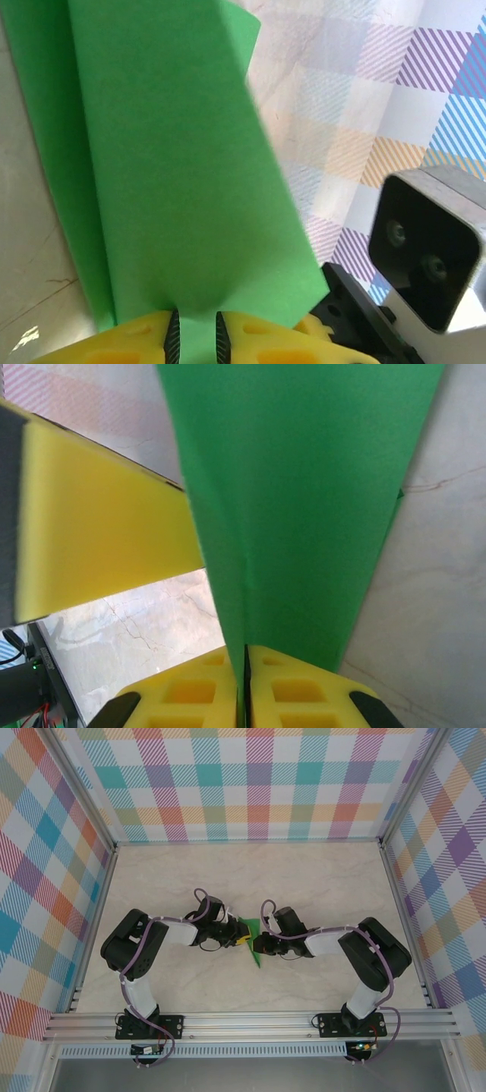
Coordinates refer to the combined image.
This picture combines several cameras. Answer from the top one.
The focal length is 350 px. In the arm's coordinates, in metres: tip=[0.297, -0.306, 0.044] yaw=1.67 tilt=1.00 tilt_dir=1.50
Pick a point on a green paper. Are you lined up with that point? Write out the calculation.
Green paper: at (172, 159)
Where the gripper would land if lowered straight down: (179, 319)
Offset right in the image ≈ 0.006 m
Offset up in the image ≈ 0.046 m
Image right, in the arm's axes = (cos(yaw), sin(yaw)) = (cos(1.67), sin(1.67)) = (-0.099, 0.995)
Image up, in the arm's axes = (-sin(yaw), cos(yaw)) = (-0.995, -0.099)
Move = offset right × image right + offset up × image up = 0.006 × (-0.099, 0.995) + 0.046 × (-0.995, -0.099) = (-0.046, 0.001) m
Target = tip + move = (0.297, -0.306) + (-0.046, 0.001) = (0.251, -0.305) m
Length of the move = √((-0.046)² + 0.001²) = 0.046 m
Lined up (within 0.02 m)? 0.046 ≥ 0.02, so no
